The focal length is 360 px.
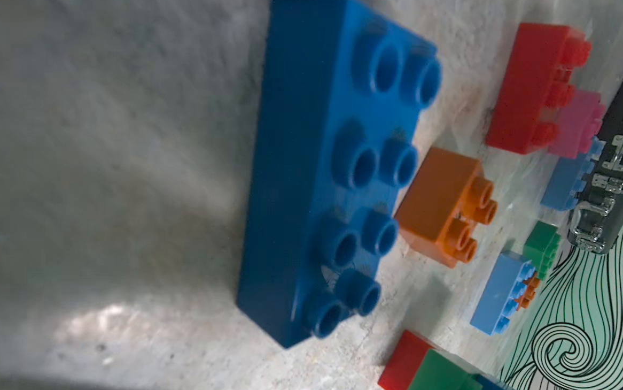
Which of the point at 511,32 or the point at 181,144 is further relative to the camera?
the point at 511,32

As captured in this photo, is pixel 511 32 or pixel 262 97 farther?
pixel 511 32

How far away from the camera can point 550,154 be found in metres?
0.296

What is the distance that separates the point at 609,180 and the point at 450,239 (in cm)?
44.9

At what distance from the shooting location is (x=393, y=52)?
66mm

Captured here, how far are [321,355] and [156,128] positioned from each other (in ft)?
0.321

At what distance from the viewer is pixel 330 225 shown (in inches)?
2.82

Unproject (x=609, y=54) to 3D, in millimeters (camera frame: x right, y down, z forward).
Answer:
(266, -114, 328)

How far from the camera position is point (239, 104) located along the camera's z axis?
0.243 ft

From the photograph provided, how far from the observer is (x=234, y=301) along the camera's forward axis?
0.088 meters

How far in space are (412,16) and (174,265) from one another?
0.087 m

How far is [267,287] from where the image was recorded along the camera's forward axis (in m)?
0.079

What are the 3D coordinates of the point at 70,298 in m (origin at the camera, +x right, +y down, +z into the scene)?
(-0.040, 0.017, 0.061)

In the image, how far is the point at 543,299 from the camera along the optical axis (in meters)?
0.716

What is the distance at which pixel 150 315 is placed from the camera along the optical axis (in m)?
0.072

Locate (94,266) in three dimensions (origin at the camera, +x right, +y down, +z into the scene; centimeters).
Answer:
(-3.7, 1.2, 6.2)

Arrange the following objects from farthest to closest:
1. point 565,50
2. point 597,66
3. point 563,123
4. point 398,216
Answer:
point 597,66 → point 563,123 → point 565,50 → point 398,216

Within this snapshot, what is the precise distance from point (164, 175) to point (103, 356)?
35 millimetres

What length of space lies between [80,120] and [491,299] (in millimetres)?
312

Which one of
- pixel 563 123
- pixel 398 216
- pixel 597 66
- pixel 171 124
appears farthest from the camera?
pixel 597 66

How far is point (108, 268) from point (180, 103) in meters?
0.030

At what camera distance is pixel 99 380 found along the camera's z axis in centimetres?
6.8

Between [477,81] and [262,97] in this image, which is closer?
[262,97]
